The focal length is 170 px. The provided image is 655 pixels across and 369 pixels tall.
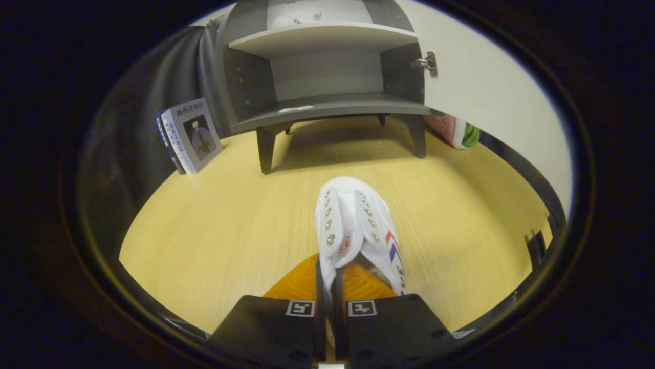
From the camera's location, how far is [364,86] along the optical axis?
416 millimetres

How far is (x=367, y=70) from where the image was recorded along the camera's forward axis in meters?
0.379

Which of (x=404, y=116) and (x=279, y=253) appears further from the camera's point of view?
(x=404, y=116)

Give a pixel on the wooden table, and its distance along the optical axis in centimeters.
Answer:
(215, 230), 22.0 centimeters

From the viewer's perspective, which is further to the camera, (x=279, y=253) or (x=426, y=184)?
(x=426, y=184)

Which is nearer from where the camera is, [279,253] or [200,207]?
[279,253]

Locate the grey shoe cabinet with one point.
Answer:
(327, 102)

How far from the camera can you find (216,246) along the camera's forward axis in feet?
0.644

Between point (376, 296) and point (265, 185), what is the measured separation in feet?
0.936

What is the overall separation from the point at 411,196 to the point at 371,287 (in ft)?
0.665

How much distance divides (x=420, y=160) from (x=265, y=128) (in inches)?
12.99

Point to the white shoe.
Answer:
[353, 225]

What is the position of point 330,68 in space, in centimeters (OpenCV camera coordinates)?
(-0.2, -41.6, 37.0)

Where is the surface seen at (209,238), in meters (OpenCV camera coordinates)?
(-0.197, 0.086, 0.208)

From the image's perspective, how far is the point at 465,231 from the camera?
186 mm

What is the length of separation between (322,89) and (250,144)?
302 mm

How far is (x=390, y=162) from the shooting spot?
1.096ft

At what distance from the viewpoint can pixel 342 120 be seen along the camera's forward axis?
1.912 feet

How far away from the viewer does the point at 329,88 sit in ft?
1.375

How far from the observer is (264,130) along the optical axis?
0.893ft
